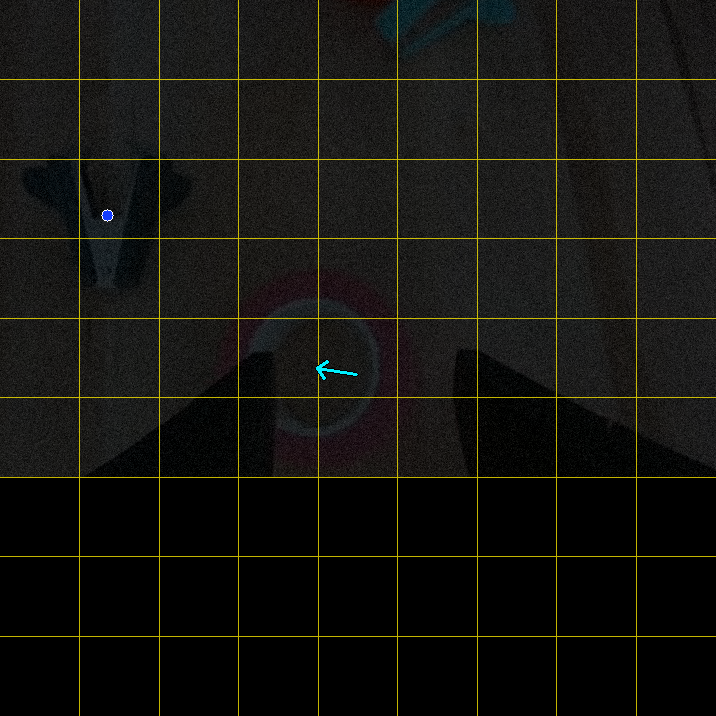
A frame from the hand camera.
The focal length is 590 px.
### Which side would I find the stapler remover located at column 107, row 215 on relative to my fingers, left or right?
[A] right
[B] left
B

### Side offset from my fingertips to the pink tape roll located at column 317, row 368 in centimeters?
Left: 1.3 centimeters

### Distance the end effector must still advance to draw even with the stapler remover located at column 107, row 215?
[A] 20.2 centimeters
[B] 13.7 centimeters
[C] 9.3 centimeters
B

